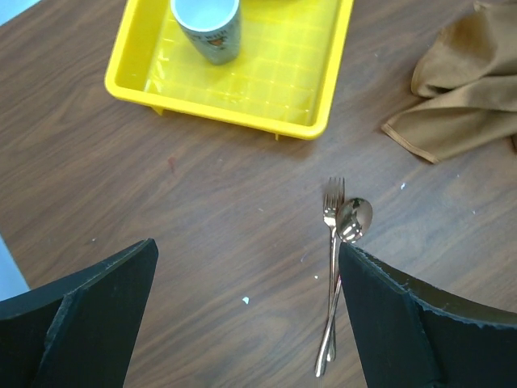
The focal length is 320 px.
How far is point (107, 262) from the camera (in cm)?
11.0
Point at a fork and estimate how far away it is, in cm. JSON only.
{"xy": [334, 191], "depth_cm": 38.3}
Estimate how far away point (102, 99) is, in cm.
40.8
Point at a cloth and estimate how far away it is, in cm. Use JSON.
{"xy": [465, 73], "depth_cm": 34.1}
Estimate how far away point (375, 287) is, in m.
0.10
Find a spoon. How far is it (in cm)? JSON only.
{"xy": [354, 217], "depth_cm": 35.5}
